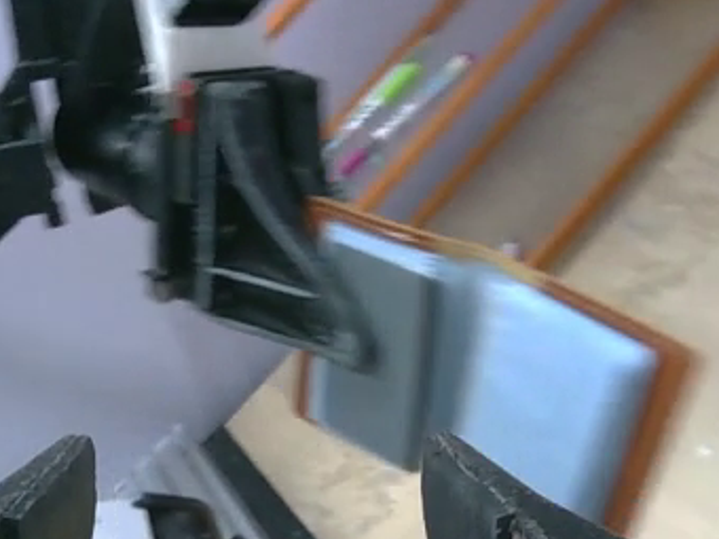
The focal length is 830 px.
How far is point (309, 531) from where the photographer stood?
669 mm

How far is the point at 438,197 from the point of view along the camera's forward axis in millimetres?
836

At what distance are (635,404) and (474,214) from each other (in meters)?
0.558

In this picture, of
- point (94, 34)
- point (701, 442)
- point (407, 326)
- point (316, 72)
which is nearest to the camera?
point (407, 326)

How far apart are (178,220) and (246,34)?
79mm

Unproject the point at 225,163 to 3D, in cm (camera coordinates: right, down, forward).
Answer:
(-5.3, -4.1, 32.8)

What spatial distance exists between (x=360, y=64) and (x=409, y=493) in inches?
15.78

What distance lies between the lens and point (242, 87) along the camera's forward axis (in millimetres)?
320

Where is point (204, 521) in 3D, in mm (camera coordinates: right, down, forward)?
(-109, 177, 565)

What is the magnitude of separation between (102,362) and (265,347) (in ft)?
0.569

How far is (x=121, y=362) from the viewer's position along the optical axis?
80.9cm

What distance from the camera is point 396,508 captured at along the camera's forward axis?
0.633 metres

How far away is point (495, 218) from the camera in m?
0.780

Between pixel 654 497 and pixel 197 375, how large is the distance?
0.482 metres

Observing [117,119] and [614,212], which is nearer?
[117,119]

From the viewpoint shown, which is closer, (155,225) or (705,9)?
(155,225)

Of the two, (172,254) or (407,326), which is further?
(172,254)

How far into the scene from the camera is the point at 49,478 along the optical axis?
0.112m

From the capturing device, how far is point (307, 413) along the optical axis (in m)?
0.356

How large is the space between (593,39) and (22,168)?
0.656 meters

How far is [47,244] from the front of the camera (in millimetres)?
735

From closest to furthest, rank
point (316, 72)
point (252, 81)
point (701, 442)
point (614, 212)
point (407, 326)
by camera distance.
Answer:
point (407, 326), point (252, 81), point (701, 442), point (614, 212), point (316, 72)

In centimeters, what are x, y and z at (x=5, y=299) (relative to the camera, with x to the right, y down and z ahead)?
(-32.4, 2.6, 73.1)
